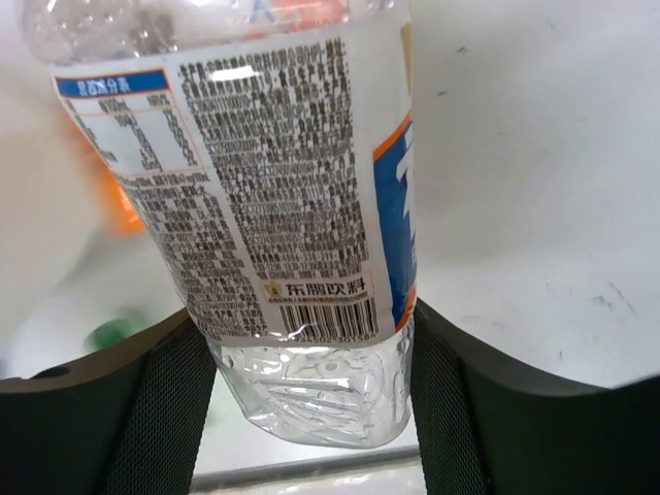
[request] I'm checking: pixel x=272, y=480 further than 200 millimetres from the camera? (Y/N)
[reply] Y
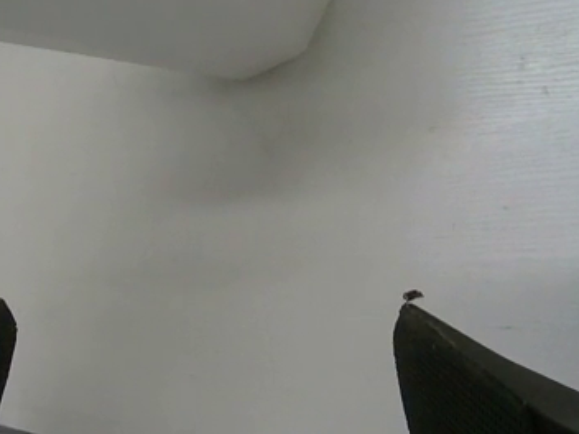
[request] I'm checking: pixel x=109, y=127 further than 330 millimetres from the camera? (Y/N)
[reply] Y
